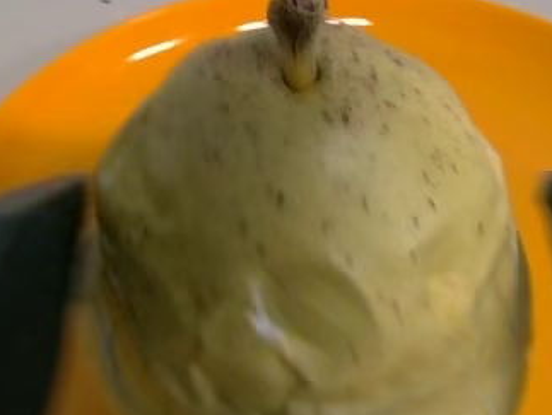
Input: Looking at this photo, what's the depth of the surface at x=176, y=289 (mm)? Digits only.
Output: 77
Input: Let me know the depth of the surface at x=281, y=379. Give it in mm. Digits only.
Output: 72
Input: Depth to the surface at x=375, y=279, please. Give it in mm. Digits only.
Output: 71
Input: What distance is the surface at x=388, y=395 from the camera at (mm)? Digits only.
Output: 73
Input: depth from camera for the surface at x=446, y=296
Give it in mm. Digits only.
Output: 75
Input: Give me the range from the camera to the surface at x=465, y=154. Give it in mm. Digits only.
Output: 82
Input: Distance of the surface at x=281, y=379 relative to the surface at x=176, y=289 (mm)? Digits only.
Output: 15
